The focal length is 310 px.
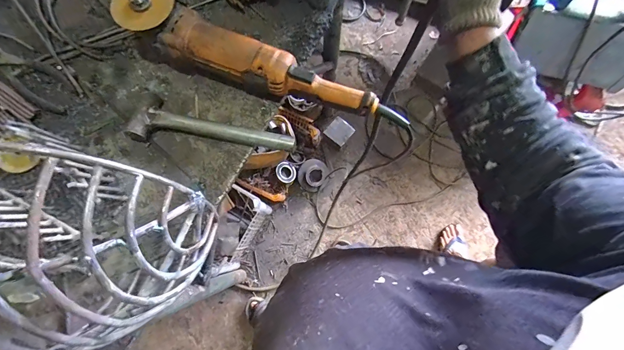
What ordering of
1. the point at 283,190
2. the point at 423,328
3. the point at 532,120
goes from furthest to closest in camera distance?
1. the point at 283,190
2. the point at 532,120
3. the point at 423,328

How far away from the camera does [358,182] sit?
1.33 m

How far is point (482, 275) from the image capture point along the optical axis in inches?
11.03

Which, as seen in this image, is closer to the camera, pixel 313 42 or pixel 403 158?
pixel 313 42

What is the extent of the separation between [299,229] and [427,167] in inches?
24.06

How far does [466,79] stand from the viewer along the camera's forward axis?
0.33 m

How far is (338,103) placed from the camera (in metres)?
0.43

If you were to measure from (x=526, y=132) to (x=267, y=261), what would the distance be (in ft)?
3.68

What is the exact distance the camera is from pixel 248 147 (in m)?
0.45

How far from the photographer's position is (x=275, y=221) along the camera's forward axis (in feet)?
4.27

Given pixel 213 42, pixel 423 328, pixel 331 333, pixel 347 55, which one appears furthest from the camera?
pixel 347 55

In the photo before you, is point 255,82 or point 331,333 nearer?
point 331,333

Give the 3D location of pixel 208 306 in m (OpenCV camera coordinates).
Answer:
(-0.421, 0.535, 1.244)

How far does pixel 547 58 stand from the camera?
42.27 inches

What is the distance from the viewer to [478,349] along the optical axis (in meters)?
0.19

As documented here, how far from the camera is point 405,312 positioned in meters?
0.26

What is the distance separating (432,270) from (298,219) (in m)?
1.01

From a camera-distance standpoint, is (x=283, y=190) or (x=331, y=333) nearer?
(x=331, y=333)

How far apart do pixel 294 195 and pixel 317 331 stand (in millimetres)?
1048

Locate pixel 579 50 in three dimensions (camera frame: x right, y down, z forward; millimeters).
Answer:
(856, -399, 978)

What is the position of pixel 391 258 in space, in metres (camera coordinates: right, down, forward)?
(0.087, 0.091, 0.334)

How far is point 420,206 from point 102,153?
3.813 feet

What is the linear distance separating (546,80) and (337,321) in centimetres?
131.7
